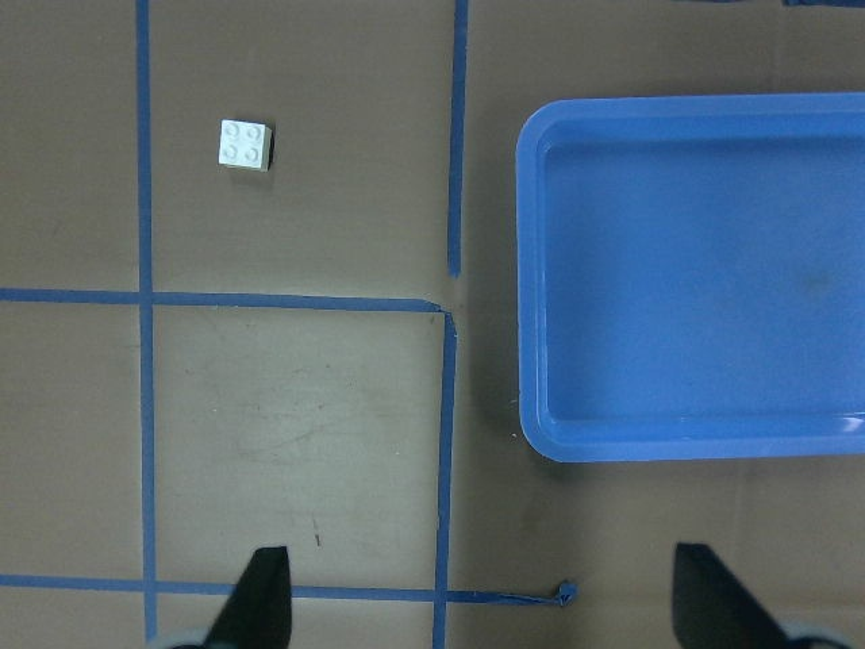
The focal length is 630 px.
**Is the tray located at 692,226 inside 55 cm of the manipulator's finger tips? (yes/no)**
yes

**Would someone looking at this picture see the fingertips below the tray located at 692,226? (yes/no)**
yes

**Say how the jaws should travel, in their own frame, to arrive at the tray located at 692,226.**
right 18.6 cm, then up 10.0 cm, then forward 33.5 cm

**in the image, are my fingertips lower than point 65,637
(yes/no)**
no

